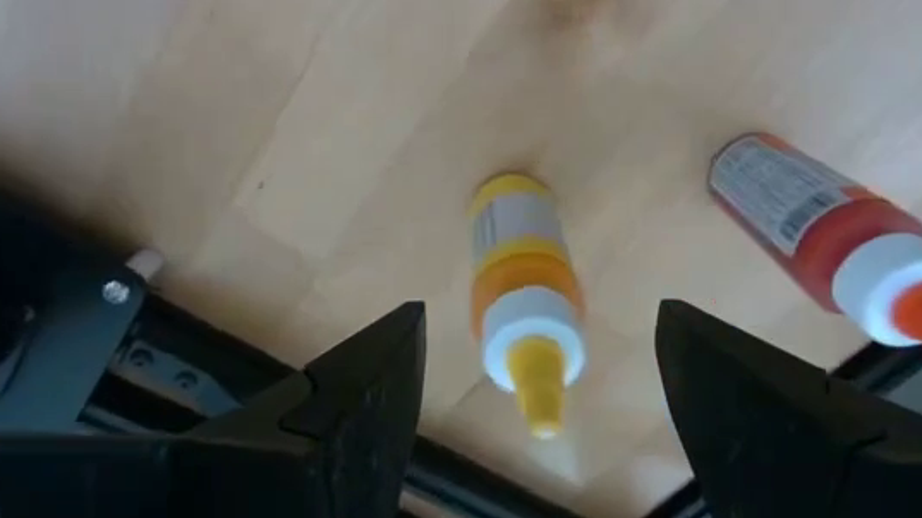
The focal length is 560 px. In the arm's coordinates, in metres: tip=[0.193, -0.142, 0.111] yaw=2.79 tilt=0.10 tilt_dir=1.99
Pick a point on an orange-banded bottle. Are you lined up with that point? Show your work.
Orange-banded bottle: pixel (527, 297)
Going straight down, the gripper lands at: (478, 152)
Gap right in the picture ≈ 0.006 m
Gap up in the picture ≈ -0.015 m
Picture right, in the arm's axes = (cos(yaw), sin(yaw)) = (cos(2.79), sin(2.79)) = (-0.939, 0.344)
Picture up, in the arm's axes = (-sin(yaw), cos(yaw)) = (-0.344, -0.939)
Move = gap right · picture right + gap up · picture up = 0.006 · (-0.939, 0.344) + (-0.015) · (-0.344, -0.939) = (0.000, 0.016) m
Goal = tip + move = (0.193, -0.142) + (0.000, 0.016) = (0.193, -0.126) m
Length of the move = √(0.000² + 0.016²) = 0.016 m
Lined up (within 0.02 m)? 0.016 < 0.02, so yes
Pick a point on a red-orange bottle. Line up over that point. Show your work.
Red-orange bottle: pixel (840, 237)
Going straight down, the gripper lands at: (478, 152)
Gap right in the picture ≈ 0.095 m
Gap up in the picture ≈ -0.003 m
Picture right, in the arm's axes = (cos(yaw), sin(yaw)) = (cos(2.79), sin(2.79)) = (-0.939, 0.344)
Picture up, in the arm's axes = (-sin(yaw), cos(yaw)) = (-0.344, -0.939)
Move = gap right · picture right + gap up · picture up = 0.095 · (-0.939, 0.344) + (-0.003) · (-0.344, -0.939) = (-0.088, 0.035) m
Goal = tip + move = (0.193, -0.142) + (-0.088, 0.035) = (0.105, -0.107) m
Length of the move = √((-0.088)² + 0.035²) = 0.095 m
Lined up to begin with (within 0.02 m)? 0.095 ≥ 0.02, so no
